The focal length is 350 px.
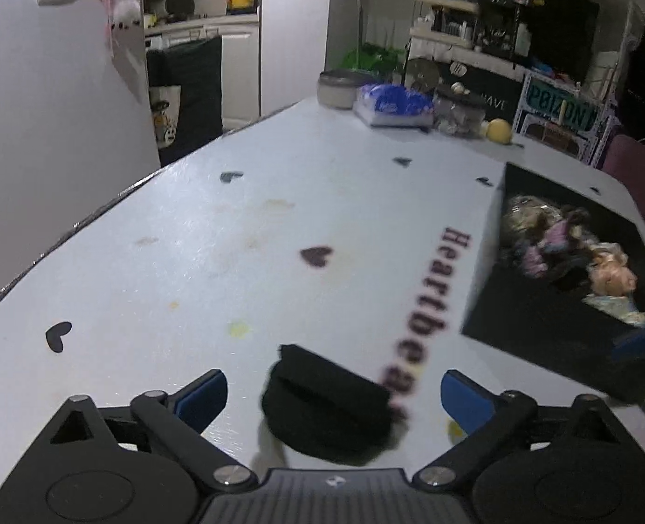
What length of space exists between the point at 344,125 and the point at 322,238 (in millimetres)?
310

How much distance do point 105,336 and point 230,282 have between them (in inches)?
4.18

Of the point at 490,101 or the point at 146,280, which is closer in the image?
the point at 146,280

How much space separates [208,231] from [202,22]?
221.7 centimetres

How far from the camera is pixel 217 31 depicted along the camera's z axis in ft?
5.800

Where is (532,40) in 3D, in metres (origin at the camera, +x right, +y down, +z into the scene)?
(0.999, -1.116, 1.209)

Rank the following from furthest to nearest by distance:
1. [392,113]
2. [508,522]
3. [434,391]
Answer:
1. [392,113]
2. [434,391]
3. [508,522]

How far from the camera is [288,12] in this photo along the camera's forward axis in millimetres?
1527

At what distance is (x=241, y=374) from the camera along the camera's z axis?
20.2 cm

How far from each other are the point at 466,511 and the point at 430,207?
1.144ft

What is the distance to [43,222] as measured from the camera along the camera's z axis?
0.709m

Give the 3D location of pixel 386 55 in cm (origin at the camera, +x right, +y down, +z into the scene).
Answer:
(35.0, -119.2, 171.4)

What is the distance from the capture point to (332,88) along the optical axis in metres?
0.584

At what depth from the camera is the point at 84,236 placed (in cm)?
29.8

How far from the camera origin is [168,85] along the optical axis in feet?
3.320

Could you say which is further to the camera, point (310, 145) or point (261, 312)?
point (310, 145)

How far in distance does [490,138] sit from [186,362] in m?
0.611

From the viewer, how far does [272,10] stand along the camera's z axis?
155.4cm

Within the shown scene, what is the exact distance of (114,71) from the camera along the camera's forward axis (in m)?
0.751

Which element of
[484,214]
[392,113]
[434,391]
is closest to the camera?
[434,391]

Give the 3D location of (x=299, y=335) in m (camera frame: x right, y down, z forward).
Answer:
(-0.015, 0.049, 0.227)

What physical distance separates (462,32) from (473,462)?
1.850 metres

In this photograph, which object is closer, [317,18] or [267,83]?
[317,18]
